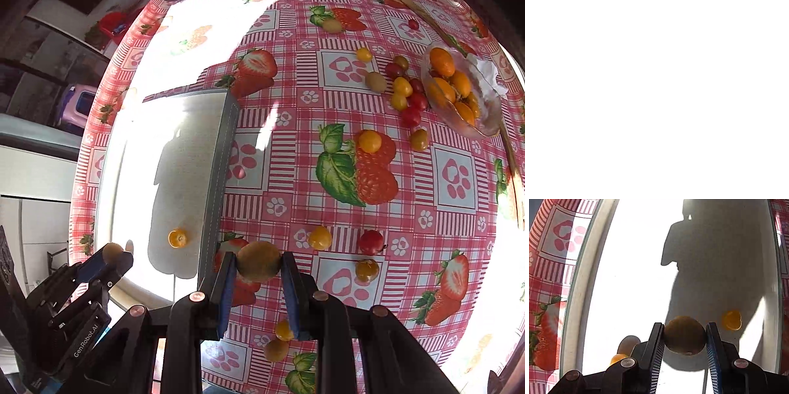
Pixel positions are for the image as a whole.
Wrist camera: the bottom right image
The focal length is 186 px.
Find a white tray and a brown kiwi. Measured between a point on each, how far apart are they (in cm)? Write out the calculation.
White tray: pixel (772, 261), depth ≈ 19.3 cm
Brown kiwi: pixel (684, 335), depth ≈ 10.8 cm
Difference across the image ≈ 11.3 cm
Depth difference = 19.3 − 10.8 = 8.5 cm
Total distance = √(difference across the image² + depth difference²) = √(11.3² + 8.5²) = 14.1 cm
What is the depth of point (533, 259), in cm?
15.5
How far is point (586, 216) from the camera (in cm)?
21.3
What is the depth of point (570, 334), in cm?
15.3
